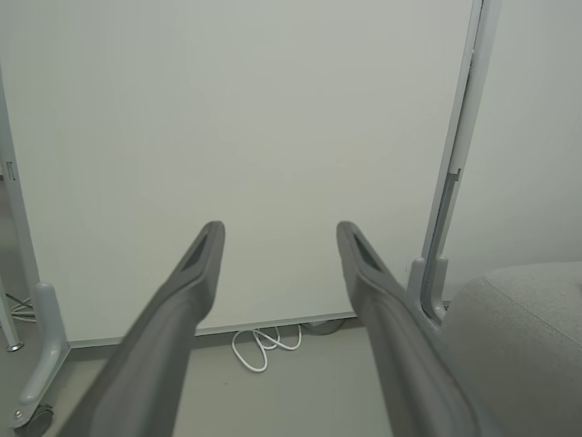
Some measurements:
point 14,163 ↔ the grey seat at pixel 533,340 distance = 0.97 m
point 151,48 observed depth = 0.54 m
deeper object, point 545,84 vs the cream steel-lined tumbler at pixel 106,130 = not visible
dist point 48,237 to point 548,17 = 1.28 m
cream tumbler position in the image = no cream tumbler visible
